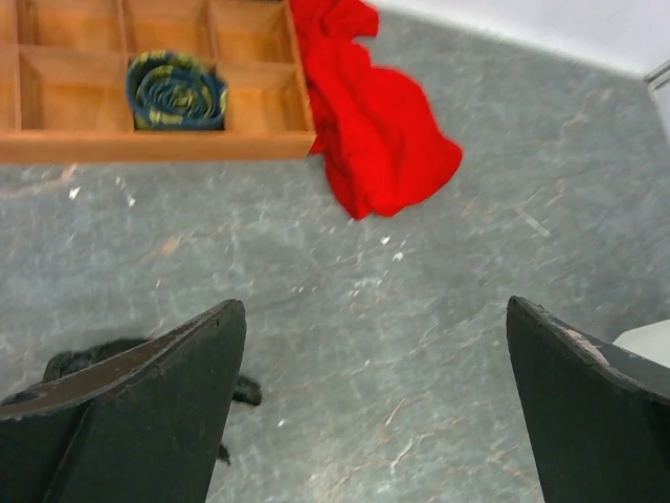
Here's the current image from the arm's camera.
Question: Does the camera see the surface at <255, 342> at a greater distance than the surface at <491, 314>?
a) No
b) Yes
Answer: a) No

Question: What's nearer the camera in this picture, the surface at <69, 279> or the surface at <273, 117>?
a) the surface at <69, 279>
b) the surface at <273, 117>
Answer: a) the surface at <69, 279>

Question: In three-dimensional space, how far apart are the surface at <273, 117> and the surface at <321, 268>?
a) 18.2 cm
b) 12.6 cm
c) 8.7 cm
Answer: a) 18.2 cm

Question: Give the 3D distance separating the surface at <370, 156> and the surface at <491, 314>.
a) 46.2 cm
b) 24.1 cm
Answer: b) 24.1 cm

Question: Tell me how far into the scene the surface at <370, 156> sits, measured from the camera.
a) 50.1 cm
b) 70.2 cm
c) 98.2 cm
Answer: a) 50.1 cm

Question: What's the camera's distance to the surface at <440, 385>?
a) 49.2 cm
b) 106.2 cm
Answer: a) 49.2 cm

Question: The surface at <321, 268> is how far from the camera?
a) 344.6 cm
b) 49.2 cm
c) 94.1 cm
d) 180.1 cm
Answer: b) 49.2 cm

